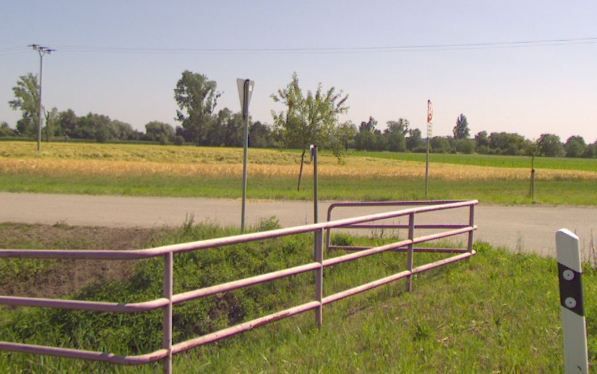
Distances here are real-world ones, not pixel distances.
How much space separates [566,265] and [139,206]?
10.9 meters

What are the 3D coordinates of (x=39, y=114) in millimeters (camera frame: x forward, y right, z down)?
(65172, -25876, -6953)

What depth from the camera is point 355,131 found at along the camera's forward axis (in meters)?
25.6

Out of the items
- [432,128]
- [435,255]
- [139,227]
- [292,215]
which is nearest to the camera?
[435,255]

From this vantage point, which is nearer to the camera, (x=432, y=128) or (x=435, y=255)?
(x=435, y=255)

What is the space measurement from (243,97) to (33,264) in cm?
476

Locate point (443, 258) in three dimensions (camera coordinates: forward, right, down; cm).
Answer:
(885, 183, 87)

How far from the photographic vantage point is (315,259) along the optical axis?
11188 millimetres

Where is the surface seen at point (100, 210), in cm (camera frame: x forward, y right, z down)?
(1601, -480, 54)

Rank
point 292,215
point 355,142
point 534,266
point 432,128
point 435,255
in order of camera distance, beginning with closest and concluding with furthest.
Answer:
point 534,266
point 435,255
point 292,215
point 432,128
point 355,142

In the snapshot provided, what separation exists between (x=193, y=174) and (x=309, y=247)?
24.4 m

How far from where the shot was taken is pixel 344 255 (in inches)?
427

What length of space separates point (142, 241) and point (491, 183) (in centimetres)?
3090

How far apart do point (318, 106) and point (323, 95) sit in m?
0.59

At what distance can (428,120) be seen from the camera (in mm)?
19956

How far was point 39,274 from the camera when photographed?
11675mm

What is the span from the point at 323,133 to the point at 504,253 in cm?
1573

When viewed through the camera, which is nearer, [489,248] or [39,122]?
[489,248]

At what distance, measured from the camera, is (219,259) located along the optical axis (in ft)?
37.9

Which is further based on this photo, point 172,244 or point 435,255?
point 172,244

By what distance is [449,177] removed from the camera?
4251 cm

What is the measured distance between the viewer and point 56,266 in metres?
11.8

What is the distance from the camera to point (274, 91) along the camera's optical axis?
25638mm
